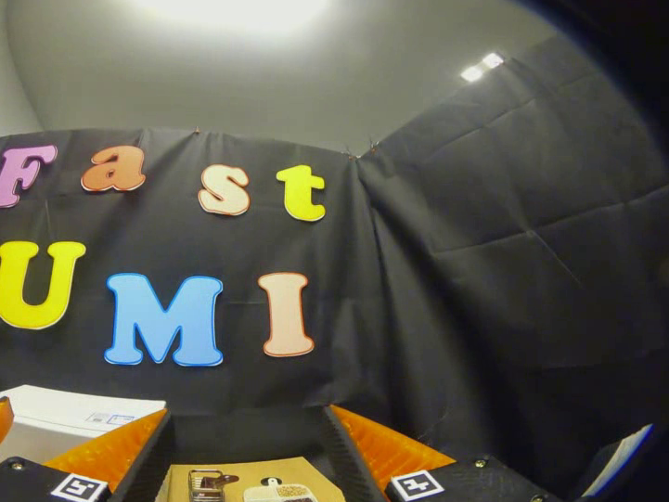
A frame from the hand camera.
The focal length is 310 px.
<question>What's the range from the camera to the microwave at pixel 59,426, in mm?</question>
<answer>About 252 millimeters.</answer>
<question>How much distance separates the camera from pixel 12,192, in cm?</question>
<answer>About 54.6 centimeters.</answer>
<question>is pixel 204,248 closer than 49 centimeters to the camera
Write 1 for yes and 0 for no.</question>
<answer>0</answer>
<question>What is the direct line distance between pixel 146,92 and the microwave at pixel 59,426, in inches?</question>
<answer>About 92.0 inches.</answer>
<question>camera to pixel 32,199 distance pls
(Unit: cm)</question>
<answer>About 59.4 centimeters.</answer>
